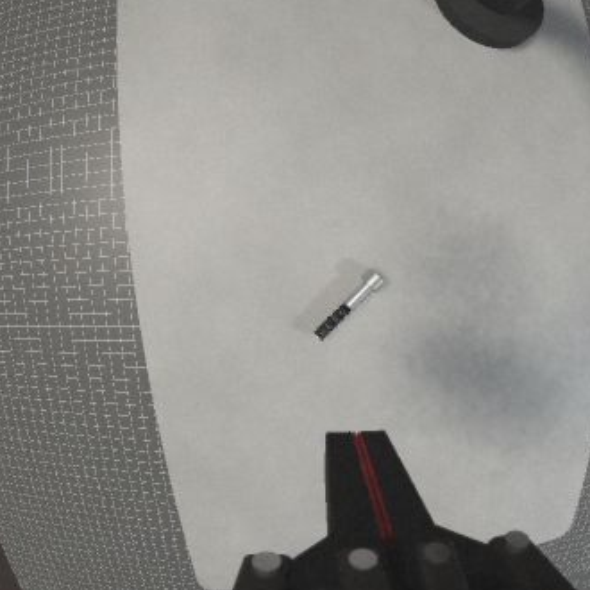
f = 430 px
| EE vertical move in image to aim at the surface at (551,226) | up |
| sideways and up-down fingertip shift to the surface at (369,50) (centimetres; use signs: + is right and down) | 4, -18 |
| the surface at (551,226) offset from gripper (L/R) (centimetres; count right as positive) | 19 |
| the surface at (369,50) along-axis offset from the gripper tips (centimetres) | 20 |
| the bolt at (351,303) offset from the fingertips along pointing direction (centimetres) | 18 |
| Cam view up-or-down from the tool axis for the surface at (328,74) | up |
